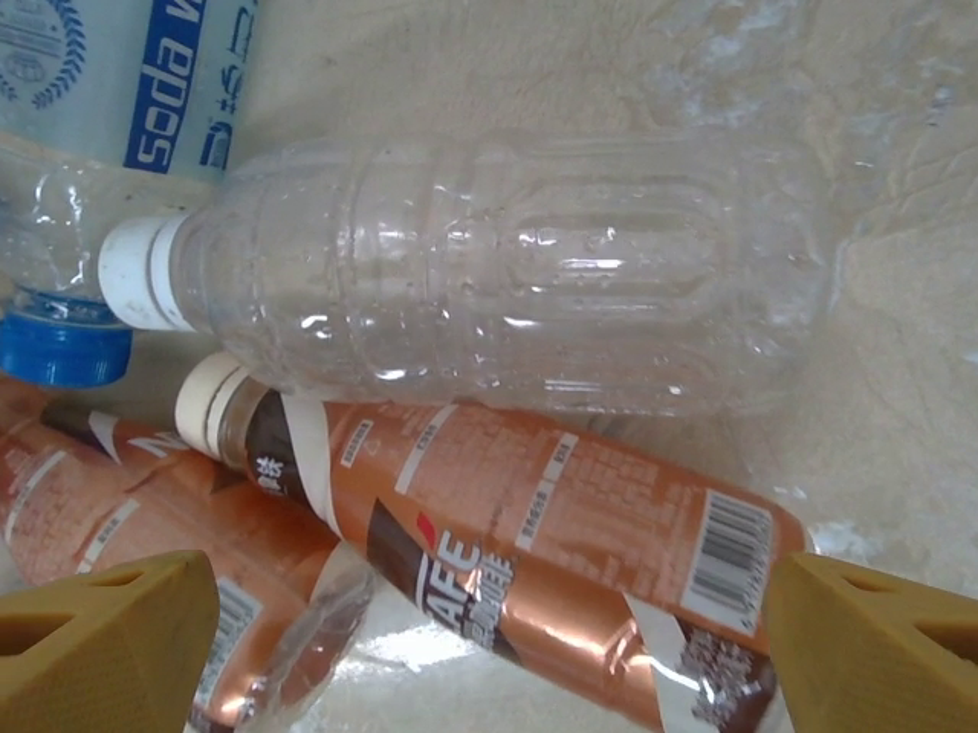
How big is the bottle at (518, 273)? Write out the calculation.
Real size ≈ 16.3 cm
Edges: (101, 280), (832, 269)
Size in the image = sqrt((832 - 101)^2 + (280 - 269)^2) = 731 px
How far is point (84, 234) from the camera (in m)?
0.150
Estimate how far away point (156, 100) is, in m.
0.145
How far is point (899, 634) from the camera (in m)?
0.066
